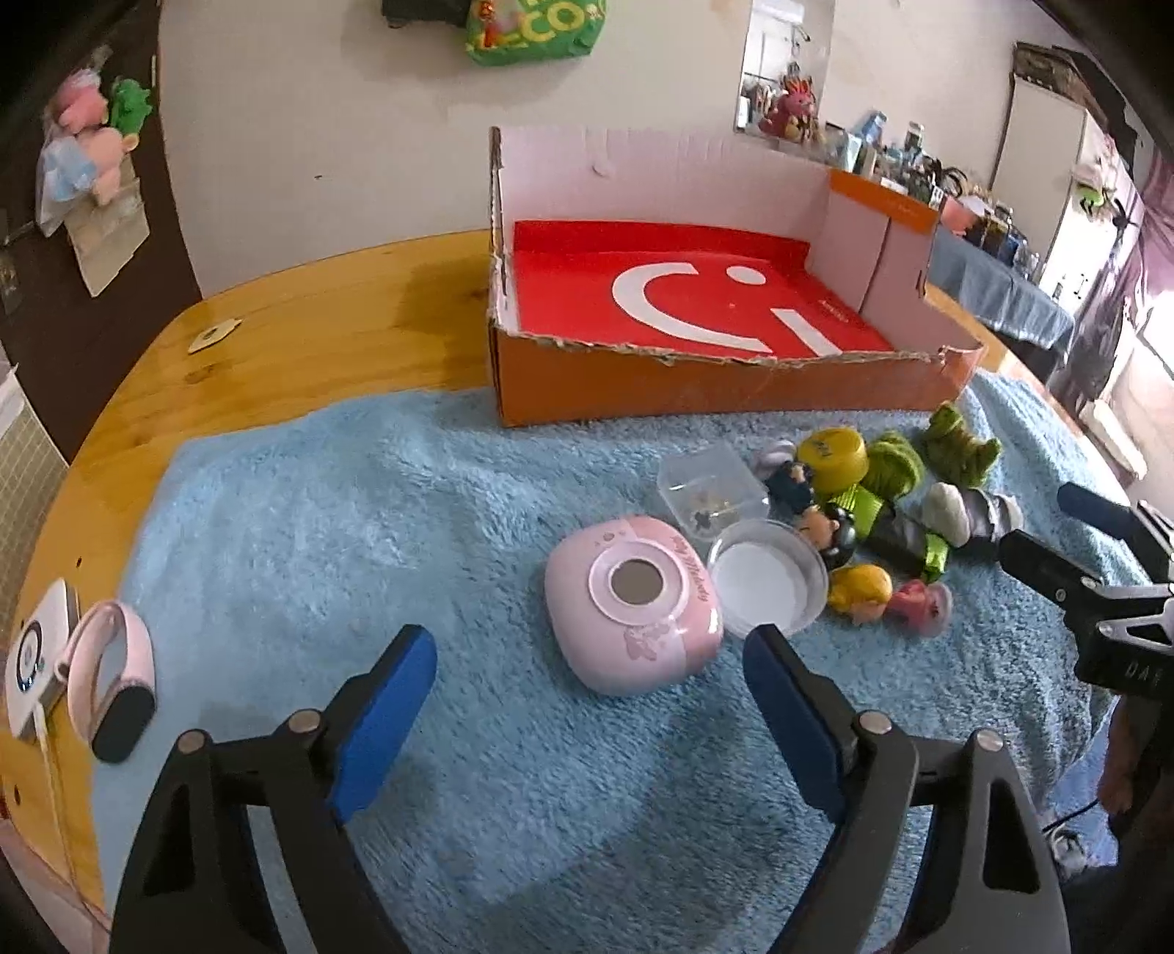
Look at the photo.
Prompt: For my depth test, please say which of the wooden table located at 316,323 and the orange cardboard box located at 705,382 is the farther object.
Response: the wooden table

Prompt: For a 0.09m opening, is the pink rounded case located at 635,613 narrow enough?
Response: yes

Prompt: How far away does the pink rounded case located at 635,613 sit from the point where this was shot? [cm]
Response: 11.4cm

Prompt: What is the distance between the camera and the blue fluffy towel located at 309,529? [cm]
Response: 15.1cm

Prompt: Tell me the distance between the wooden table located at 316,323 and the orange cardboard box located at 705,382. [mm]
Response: 274mm

